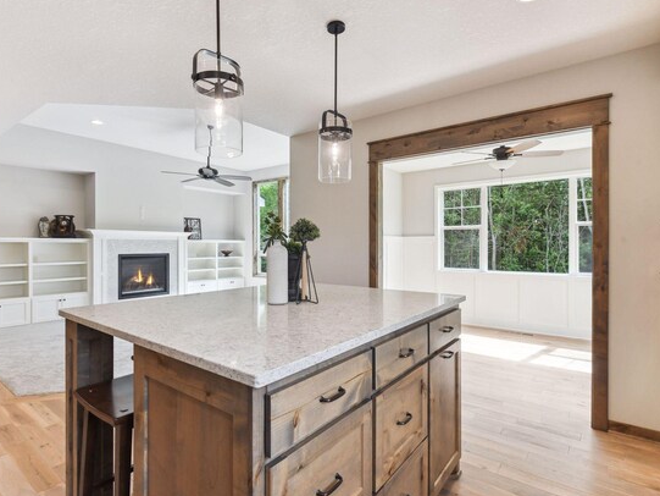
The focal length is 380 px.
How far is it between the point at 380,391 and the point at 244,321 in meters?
0.58

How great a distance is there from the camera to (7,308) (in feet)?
17.8

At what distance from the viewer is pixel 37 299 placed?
5.71 meters

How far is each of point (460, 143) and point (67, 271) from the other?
21.2 ft

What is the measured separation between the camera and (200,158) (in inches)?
291

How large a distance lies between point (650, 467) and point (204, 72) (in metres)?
3.14

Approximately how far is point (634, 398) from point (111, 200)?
7152 millimetres

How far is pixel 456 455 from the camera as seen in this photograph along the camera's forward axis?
209 centimetres

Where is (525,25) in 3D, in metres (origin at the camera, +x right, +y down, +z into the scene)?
(1.14, -1.31, 2.33)

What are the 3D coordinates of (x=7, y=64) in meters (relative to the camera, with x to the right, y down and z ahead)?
(-2.26, -1.29, 2.61)

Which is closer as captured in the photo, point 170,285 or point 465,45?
point 465,45

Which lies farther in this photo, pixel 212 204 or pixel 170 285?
pixel 212 204

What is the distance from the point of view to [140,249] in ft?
21.8

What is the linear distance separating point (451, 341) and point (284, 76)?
7.35 feet

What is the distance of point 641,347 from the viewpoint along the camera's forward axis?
8.58ft

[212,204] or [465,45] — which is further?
[212,204]

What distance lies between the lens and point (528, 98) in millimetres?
3036

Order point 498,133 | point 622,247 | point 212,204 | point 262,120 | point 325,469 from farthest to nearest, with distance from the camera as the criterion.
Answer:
point 212,204, point 262,120, point 498,133, point 622,247, point 325,469

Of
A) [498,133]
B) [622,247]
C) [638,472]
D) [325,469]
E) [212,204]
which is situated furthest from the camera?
[212,204]

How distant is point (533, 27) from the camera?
7.73ft

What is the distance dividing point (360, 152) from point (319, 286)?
1822 millimetres

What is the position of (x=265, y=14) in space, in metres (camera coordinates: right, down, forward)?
(-0.37, -1.31, 2.15)

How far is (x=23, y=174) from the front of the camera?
595cm
